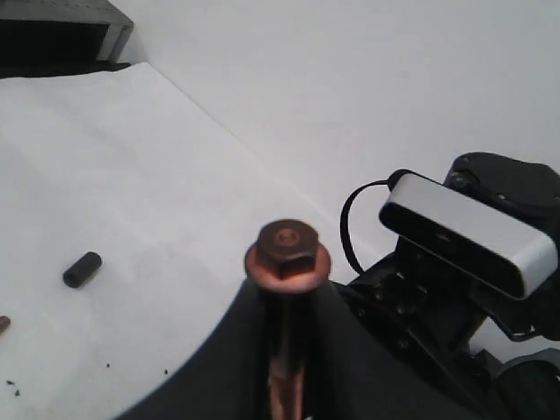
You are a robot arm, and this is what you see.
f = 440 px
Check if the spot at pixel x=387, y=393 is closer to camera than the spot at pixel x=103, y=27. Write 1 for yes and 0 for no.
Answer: 1
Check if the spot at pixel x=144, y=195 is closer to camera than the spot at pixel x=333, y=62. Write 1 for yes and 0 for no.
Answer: 1
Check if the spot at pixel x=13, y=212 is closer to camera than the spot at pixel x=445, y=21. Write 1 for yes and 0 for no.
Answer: 1
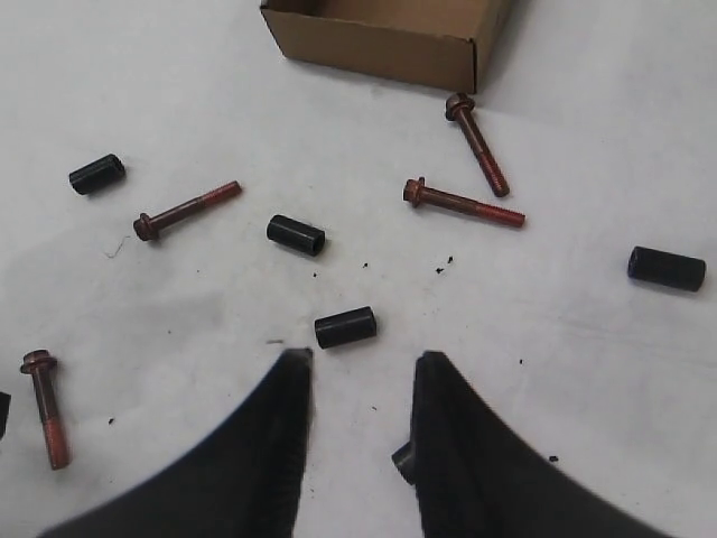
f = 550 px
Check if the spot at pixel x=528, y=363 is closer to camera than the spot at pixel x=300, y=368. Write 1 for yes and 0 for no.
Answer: 0
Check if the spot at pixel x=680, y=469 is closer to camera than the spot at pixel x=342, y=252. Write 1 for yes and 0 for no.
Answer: 1
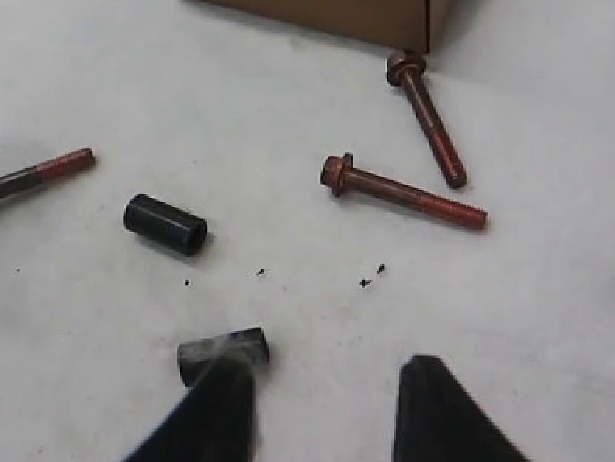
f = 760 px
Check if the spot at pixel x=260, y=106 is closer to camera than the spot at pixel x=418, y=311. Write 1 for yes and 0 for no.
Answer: 0
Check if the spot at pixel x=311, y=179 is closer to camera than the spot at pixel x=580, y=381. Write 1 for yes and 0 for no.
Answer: 0
